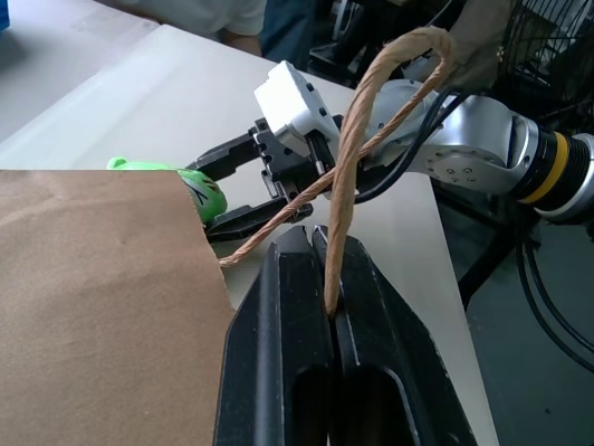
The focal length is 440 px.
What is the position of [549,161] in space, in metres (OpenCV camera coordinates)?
(0.174, -0.042, 0.312)

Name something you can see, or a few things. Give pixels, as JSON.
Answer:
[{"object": "twine handle", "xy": [374, 117]}]

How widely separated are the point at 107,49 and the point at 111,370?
47.3cm

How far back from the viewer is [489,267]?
0.758 meters

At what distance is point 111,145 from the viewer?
368 mm

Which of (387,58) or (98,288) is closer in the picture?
(387,58)

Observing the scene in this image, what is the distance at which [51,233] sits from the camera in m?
0.159

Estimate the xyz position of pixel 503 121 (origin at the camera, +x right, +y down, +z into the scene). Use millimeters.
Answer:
(145, -72, 316)

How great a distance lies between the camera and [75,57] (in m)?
0.460

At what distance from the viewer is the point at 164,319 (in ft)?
0.482

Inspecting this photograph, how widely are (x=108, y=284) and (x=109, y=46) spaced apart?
45.7 centimetres

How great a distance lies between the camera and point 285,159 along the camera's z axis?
27.4 centimetres

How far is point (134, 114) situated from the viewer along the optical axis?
1.363 feet

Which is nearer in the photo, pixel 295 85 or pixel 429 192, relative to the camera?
pixel 295 85

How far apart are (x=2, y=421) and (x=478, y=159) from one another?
29.8cm

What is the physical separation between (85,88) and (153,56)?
128 millimetres

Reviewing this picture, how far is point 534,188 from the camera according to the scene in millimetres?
321

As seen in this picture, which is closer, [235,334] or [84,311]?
[235,334]
